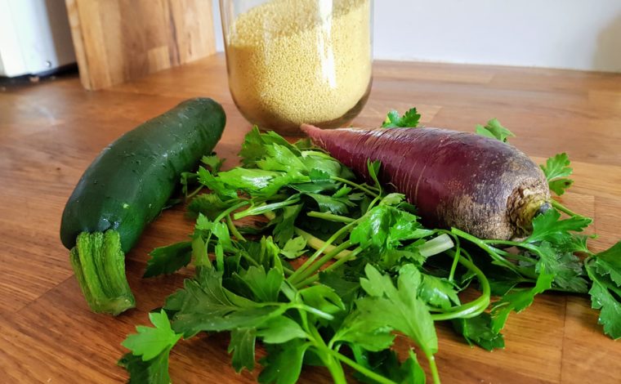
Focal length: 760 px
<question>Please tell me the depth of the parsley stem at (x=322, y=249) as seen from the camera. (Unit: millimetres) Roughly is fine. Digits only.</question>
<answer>413</answer>
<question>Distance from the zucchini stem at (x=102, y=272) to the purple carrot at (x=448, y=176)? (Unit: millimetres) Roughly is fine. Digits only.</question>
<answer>200</answer>
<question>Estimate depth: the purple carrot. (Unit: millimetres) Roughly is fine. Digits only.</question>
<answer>431</answer>
